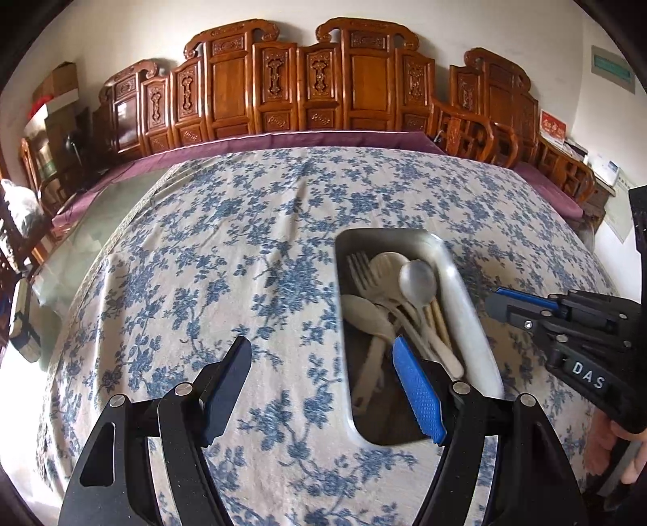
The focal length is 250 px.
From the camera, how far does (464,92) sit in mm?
914

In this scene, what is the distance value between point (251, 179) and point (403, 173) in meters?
0.320

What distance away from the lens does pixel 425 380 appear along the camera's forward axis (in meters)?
0.082

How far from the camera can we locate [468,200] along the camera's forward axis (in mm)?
424

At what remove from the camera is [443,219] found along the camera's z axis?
1.216 ft

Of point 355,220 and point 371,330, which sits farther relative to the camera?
point 355,220

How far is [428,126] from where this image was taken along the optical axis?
1.039 metres

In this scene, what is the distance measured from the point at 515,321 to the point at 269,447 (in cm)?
20.3

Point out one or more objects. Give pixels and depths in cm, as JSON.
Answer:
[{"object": "metal spoon", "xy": [419, 279], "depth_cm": 24.5}, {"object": "blue-flowered tablecloth", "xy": [243, 263], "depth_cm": 30.3}, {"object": "steel tray", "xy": [465, 308], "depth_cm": 20.0}, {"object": "metal fork", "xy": [358, 267], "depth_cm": 26.4}]

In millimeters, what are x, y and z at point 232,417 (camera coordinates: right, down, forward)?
(-78, 123, 180)

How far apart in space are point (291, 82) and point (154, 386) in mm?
1290

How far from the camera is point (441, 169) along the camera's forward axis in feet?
1.700

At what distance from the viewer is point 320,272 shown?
29.2cm

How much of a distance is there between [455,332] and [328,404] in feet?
0.463

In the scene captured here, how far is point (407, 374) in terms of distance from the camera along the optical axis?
0.098 metres

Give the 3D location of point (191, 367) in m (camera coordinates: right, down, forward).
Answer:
(-0.131, 0.091, 0.209)

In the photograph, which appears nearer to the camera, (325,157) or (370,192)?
(370,192)
